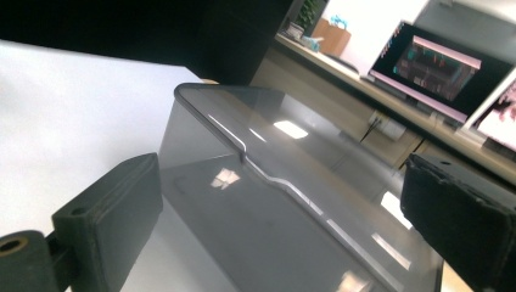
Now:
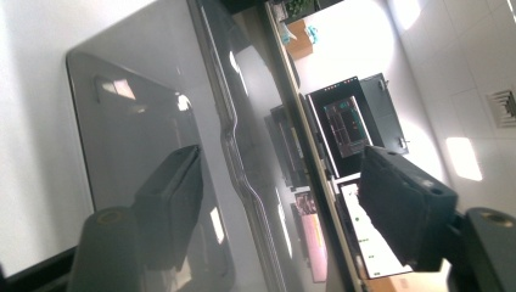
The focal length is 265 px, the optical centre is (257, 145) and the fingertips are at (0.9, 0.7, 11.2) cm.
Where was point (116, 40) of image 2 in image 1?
[170, 150]
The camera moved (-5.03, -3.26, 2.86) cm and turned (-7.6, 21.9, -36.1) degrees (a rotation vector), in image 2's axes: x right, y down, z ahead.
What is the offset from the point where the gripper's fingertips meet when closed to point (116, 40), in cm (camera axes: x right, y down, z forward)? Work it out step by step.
Match in image 1: (170, 150)
Lens distortion: small
Without the rotation = (170, 150) rotated by (7.6, -21.9, 36.1) degrees = (70, 11)
Parallax in x = 70 - 116 = -46 px
Pixels from centre = 70 - 257 = -187 px
Depth = (focal length * move right - pixels from centre * move ahead) / parallax = (265 * (-5.03) - (-187) * 2.86) / (-46) = (-1332.95 - (-534.82)) / (-46) = -798.13 / (-46) = 17.4 cm
Right of the camera = (x - centre x) * depth / focal length = (116 - 257) * 17.4 / 265 = -9.3 cm
Down from the camera = (y - centre y) * depth / focal length = (40 - 145) * 17.4 / 265 = -6.9 cm
Offset = (right, down, depth) - fingertips = (-9.3, -6.9, 17.4) - (0.9, 0.7, 11.2) = (-10.2, -7.6, 6.2) cm
Between the fingers? no
